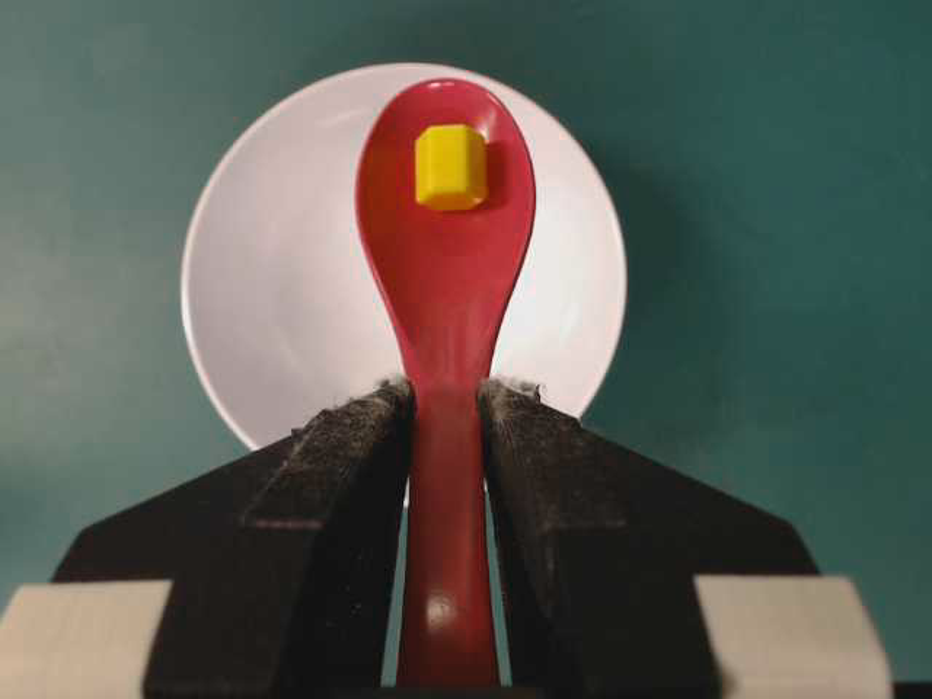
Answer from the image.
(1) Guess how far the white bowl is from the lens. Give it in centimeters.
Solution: 35.5 cm
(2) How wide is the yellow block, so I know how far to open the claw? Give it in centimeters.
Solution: 1.2 cm
